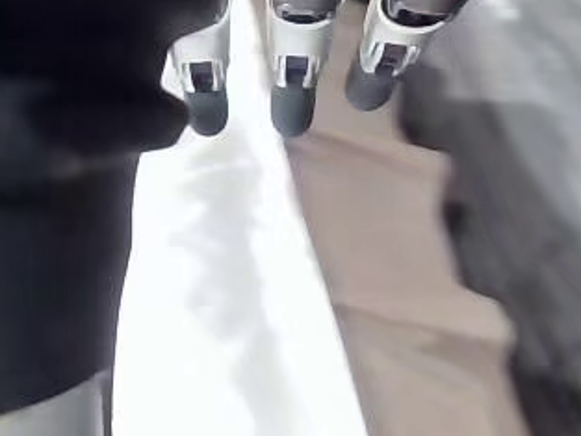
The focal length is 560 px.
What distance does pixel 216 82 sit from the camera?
0.182 m

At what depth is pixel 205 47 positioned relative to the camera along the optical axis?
0.574 ft

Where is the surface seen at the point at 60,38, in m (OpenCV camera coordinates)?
(-0.021, -0.016, 0.050)

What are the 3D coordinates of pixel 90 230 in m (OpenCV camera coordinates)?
(-0.022, 0.001, 0.060)

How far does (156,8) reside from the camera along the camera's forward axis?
0.061 meters

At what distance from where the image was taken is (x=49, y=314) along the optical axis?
0.058 m

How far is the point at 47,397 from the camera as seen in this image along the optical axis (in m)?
0.060

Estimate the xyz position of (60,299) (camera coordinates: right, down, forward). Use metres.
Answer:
(-0.025, 0.009, 0.059)

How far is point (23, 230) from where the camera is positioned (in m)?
0.053

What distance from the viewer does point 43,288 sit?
0.056 meters

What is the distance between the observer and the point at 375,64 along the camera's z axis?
0.157m

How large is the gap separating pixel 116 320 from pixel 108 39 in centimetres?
3.5

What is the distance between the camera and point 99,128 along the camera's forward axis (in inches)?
2.18
